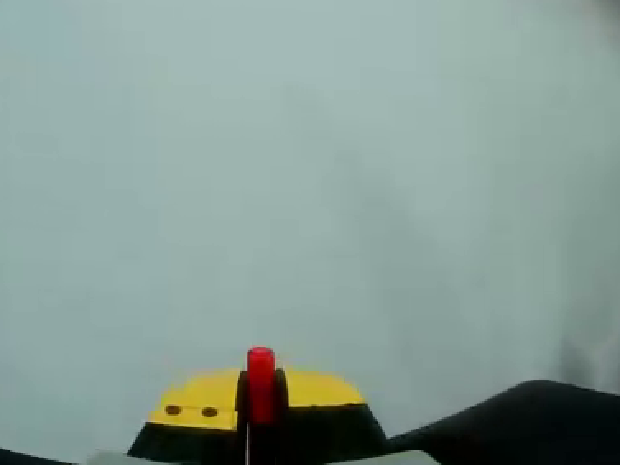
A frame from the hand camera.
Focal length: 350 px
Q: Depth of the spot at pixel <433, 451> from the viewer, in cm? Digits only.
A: 39.2
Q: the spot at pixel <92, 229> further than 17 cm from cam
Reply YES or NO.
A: YES.
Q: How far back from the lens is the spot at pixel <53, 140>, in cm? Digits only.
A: 34.4
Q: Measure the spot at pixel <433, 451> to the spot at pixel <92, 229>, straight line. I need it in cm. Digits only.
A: 53.5
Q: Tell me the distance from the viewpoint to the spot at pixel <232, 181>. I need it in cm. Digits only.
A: 41.5
